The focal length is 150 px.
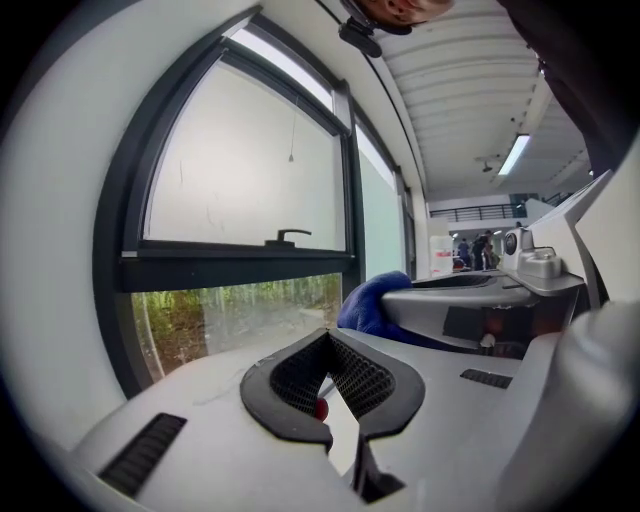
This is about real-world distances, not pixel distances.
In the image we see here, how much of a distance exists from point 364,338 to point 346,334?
1.2 centimetres

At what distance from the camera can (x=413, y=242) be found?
9.887 feet

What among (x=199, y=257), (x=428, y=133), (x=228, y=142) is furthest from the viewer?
(x=428, y=133)

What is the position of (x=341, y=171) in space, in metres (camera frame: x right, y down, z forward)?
(0.089, -0.492, 0.836)

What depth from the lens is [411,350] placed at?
0.067 meters

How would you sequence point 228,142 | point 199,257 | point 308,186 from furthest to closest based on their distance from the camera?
point 308,186, point 228,142, point 199,257

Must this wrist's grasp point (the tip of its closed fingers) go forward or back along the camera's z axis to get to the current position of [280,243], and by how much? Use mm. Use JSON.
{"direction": "forward", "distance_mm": 400}

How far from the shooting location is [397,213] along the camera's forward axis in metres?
2.086

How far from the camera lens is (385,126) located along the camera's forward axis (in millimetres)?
1601

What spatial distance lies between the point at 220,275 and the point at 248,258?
89 millimetres

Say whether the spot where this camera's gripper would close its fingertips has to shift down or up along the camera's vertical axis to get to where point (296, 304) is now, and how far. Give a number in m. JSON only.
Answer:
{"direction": "down", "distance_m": 0.174}

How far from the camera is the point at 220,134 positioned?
0.355m

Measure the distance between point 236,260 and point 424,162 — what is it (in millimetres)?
3510

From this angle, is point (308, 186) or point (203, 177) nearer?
point (203, 177)

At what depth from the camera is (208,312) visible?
378mm

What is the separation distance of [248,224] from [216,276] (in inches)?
7.78

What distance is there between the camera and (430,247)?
5.841 feet

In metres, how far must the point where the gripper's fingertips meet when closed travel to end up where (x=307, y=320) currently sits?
0.644

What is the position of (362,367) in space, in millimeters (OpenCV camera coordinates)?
(19, 62, 69)

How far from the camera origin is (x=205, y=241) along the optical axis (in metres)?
0.348

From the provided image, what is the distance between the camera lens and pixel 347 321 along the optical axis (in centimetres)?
13.0

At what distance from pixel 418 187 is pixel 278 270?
12.245ft

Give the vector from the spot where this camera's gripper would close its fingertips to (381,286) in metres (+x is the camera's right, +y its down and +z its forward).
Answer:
(0.041, -0.024, 0.019)

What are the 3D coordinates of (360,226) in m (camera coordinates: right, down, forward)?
(0.193, -0.155, 0.842)

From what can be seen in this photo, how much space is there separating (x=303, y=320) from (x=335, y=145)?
1.043 m

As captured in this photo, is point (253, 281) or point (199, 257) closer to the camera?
point (199, 257)

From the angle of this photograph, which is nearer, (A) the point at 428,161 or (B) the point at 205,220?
(B) the point at 205,220
